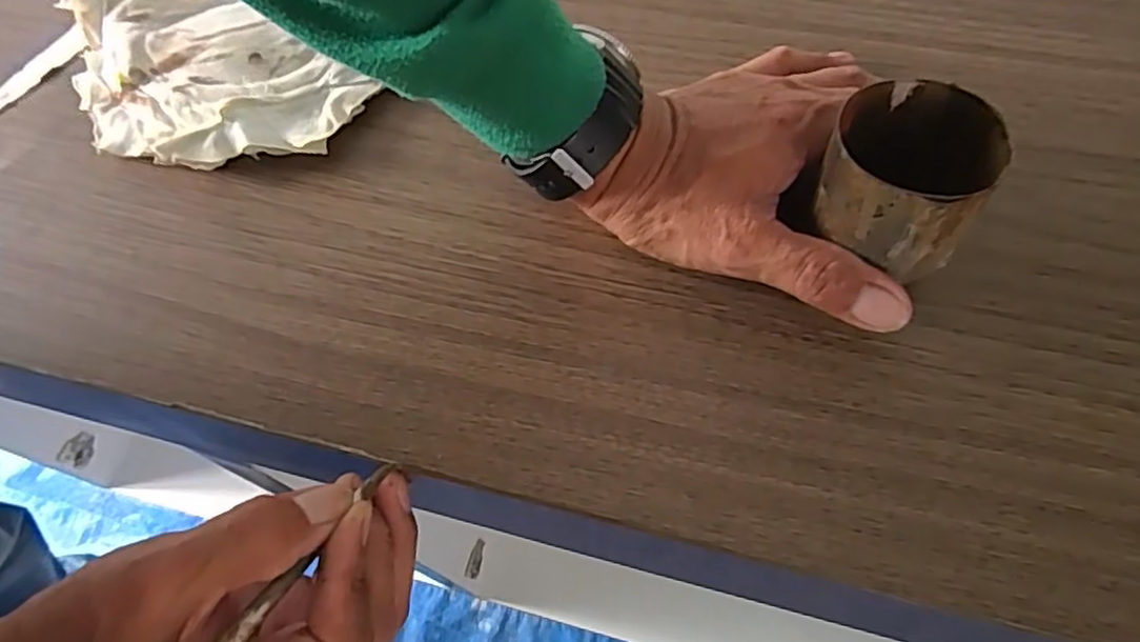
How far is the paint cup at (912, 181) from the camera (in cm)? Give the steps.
Endpoints: (955, 85), (856, 254)
Physical size: about 7.1 cm
Size in the image = sqrt((955 - 856)^2 + (254 - 85)^2) = 196 px
Focal length: about 690 px
Distance from the camera = focal length * physical size / size in the image = 690 * 7.1 / 196 = 25.0 cm
